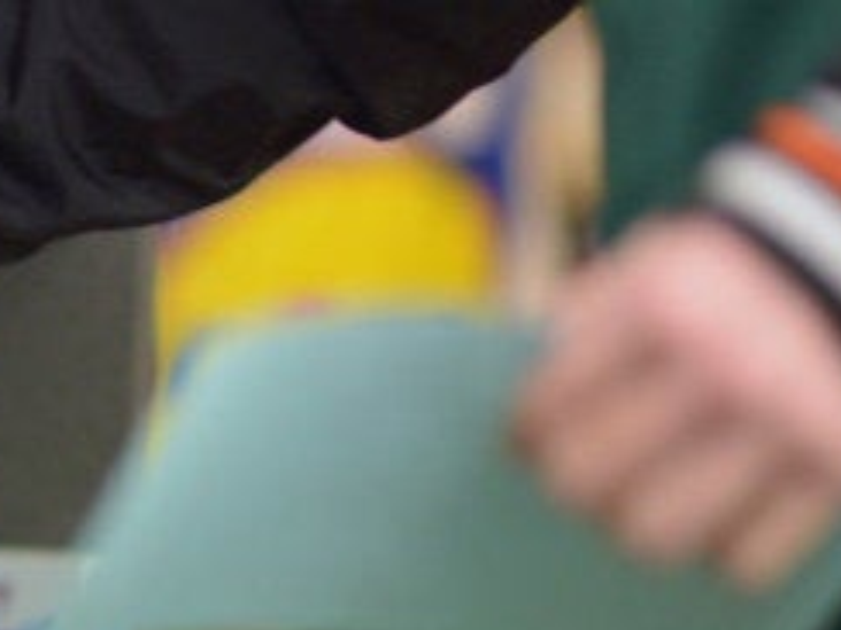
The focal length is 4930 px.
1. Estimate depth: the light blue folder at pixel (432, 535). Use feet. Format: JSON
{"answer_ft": 5.4}
